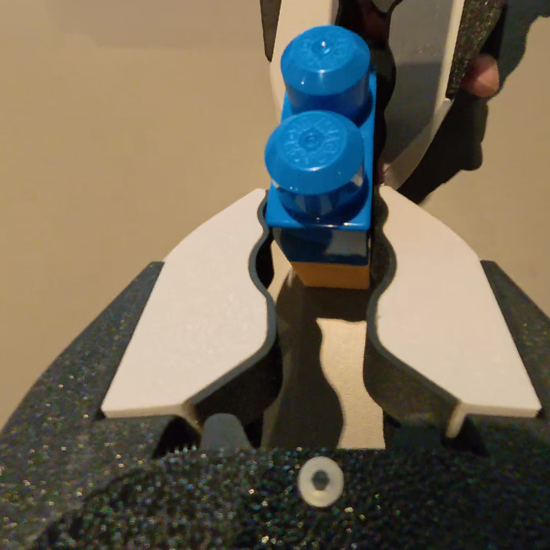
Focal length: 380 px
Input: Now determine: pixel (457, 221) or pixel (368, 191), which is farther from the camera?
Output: pixel (457, 221)
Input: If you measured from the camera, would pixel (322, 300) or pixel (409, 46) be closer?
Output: pixel (409, 46)
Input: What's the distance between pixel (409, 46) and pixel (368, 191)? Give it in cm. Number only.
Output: 7.3
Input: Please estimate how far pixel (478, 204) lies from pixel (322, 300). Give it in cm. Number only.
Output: 9.0
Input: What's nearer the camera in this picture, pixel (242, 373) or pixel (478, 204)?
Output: pixel (242, 373)
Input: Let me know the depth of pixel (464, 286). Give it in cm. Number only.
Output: 8.3
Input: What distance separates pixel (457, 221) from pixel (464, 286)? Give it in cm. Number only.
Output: 10.3
